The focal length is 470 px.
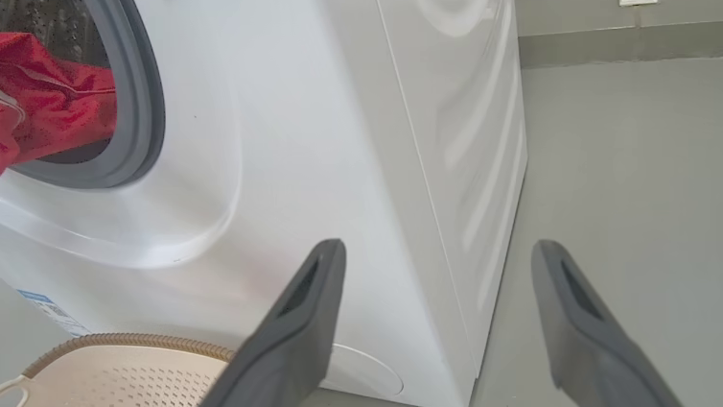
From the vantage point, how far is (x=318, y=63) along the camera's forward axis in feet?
0.692

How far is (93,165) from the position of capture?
0.381 meters

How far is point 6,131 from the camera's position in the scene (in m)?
0.308

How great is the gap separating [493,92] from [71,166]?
36.1 centimetres

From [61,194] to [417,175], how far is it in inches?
12.91

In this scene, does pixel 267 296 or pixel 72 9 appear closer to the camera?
pixel 267 296

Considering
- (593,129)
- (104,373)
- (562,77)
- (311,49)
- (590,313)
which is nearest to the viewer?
(590,313)

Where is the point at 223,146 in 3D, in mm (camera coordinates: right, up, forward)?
(-81, 35, 295)

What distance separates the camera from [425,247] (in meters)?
0.304

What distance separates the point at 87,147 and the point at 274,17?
25.6cm

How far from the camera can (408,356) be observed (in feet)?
1.204

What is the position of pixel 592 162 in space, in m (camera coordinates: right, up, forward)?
(0.323, 0.055, 0.616)

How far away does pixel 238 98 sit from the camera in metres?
0.247

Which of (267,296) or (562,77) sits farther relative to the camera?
(562,77)

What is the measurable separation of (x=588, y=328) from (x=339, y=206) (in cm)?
20.4

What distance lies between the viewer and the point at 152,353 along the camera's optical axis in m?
0.483

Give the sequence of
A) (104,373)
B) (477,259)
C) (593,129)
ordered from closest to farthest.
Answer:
(477,259) → (104,373) → (593,129)

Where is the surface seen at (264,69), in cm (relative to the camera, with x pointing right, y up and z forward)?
(-4.5, 6.3, 22.5)

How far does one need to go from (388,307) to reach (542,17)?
0.705 metres

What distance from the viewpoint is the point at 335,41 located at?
0.203 metres

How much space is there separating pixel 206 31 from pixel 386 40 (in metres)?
0.091

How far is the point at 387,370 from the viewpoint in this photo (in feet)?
1.296

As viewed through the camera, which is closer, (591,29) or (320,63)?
(320,63)
